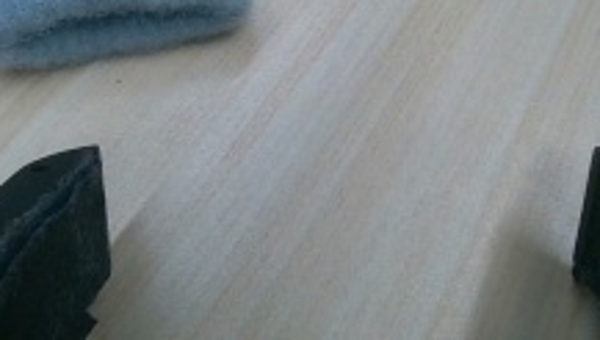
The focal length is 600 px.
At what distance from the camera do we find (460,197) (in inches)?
4.40

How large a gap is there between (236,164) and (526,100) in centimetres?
6.0

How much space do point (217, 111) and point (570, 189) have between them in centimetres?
6.9

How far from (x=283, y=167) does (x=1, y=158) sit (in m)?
0.054

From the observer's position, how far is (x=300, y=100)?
120 millimetres

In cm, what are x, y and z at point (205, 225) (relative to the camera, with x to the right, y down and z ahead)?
(-1.7, 1.0, 10.9)

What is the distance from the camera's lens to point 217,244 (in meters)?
0.107

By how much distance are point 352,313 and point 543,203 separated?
0.041 meters

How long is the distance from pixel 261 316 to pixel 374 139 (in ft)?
0.131

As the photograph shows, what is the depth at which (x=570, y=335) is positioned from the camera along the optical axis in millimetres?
102

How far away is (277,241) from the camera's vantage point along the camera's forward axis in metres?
0.108

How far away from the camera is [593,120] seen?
0.119m

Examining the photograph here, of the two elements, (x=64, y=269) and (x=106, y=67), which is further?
(x=106, y=67)

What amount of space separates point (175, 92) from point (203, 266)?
0.120 ft

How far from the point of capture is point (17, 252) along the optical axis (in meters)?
0.067

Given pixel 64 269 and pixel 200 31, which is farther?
pixel 200 31

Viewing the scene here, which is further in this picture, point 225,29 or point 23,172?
point 225,29

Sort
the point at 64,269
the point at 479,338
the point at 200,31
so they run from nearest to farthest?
the point at 64,269, the point at 479,338, the point at 200,31

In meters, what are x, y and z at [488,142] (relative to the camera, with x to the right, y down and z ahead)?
(0.036, -0.005, 0.117)

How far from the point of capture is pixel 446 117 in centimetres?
11.9

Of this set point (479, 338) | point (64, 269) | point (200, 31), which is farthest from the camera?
point (200, 31)

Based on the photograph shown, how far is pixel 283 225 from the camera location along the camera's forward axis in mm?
109

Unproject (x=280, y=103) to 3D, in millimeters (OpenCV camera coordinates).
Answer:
(-4, -13, 120)
